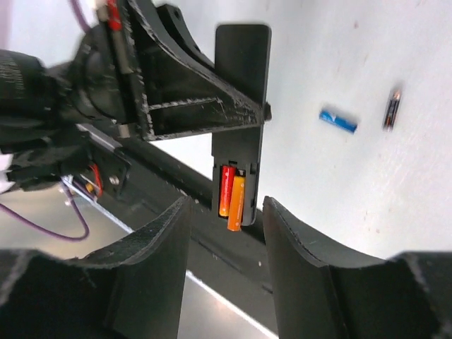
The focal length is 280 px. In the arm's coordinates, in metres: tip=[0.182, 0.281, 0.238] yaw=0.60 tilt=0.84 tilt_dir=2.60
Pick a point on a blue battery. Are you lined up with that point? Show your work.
Blue battery: at (350, 126)
Where the gripper would land if lowered straight down: (302, 161)
Offset right in the picture ≈ 0.053 m
Offset up in the picture ≈ 0.042 m
Picture right, in the arm's axes = (cos(yaw), sin(yaw)) = (cos(0.60), sin(0.60)) = (0.825, 0.565)
Picture up, in the arm's axes = (-sin(yaw), cos(yaw)) = (-0.565, 0.825)
Move = offset right · picture right + offset up · picture up = 0.053 · (0.825, 0.565) + 0.042 · (-0.565, 0.825) = (0.020, 0.065) m
Goal = tip + move = (0.182, 0.281) + (0.020, 0.065) = (0.202, 0.346) m
Distance to move = √(0.020² + 0.065²) = 0.068 m
Lined up (within 0.02 m)? 0.068 ≥ 0.02, so no
